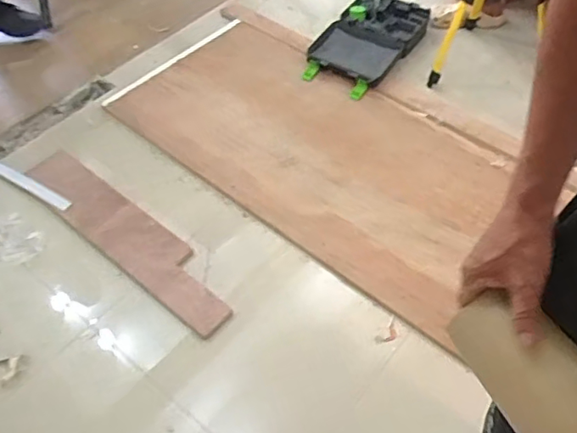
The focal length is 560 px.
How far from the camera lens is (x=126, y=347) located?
49.51 inches

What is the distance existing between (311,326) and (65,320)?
55.8 centimetres

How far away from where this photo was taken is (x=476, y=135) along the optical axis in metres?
1.604

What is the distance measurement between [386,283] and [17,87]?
4.348ft

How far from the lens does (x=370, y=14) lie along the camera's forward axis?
6.086 feet

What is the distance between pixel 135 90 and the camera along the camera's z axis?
70.04 inches

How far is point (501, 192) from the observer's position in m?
1.460

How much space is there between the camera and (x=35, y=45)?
1.928m

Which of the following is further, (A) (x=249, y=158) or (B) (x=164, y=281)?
(A) (x=249, y=158)

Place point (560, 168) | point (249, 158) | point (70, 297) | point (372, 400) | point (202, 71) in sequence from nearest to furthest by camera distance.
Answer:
1. point (560, 168)
2. point (372, 400)
3. point (70, 297)
4. point (249, 158)
5. point (202, 71)

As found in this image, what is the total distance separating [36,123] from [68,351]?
30.81 inches

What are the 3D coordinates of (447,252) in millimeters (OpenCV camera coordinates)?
(387, 88, 1340)

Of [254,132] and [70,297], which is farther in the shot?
[254,132]

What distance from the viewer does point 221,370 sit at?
4.067ft

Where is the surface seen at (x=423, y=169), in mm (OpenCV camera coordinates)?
(372, -130, 1519)

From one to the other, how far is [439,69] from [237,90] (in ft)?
2.110

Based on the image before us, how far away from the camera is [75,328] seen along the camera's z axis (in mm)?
1290

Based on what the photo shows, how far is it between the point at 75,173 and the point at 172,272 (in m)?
0.441

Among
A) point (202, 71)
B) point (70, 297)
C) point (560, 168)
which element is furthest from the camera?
point (202, 71)

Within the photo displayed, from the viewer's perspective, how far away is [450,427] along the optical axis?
1097 millimetres

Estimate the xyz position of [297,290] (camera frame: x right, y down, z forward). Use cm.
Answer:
(2.2, 17.9, 135.1)

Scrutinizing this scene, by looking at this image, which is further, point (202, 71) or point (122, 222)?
point (202, 71)

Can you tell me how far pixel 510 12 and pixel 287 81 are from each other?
815mm
